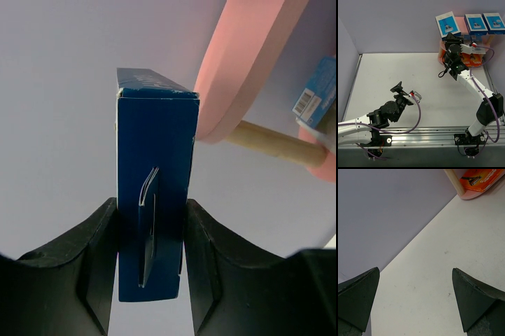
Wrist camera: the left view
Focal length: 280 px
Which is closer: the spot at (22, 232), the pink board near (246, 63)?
The pink board near (246, 63)
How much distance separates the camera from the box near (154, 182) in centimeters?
Approx. 11.9 cm
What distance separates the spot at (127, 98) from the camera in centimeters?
Approx. 10.7 cm
